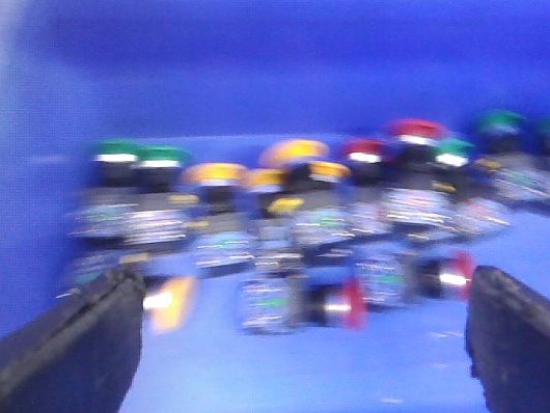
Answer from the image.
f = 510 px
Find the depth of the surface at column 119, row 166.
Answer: around 37.3 cm
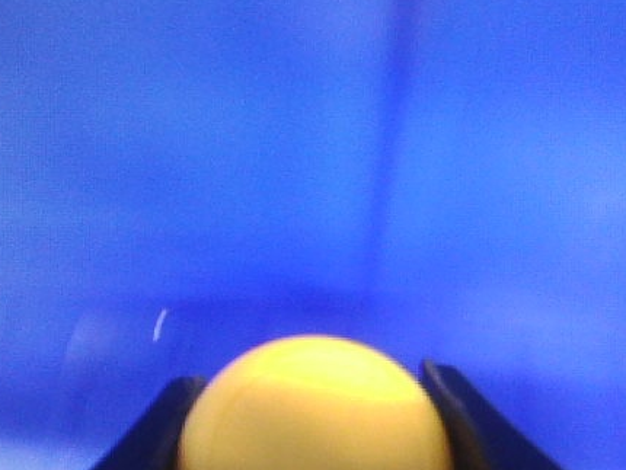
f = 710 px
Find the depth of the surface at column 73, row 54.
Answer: around 9.8 cm
